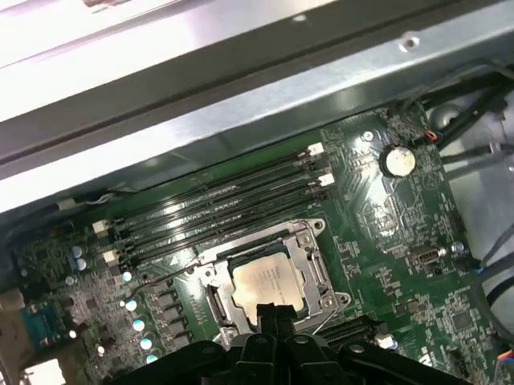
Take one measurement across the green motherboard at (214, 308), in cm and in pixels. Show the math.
Actual size ≈ 28.9 cm
Opposite edges: (67, 350), (465, 237)
Size in the image = √((465 − 67)² + (350 − 237)²) = 414 px
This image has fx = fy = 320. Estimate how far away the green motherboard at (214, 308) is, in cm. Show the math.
Distance = focal length × actual size ÷ size in the image = 320 × 28.9 ÷ 414 = 22.3 cm
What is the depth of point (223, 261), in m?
0.22
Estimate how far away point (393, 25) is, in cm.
7.1
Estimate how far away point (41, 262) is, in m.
0.23
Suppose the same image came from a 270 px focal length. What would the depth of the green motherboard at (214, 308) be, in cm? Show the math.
Distance = focal length × actual size ÷ size in the image = 270 × 28.9 ÷ 414 = 18.8 cm
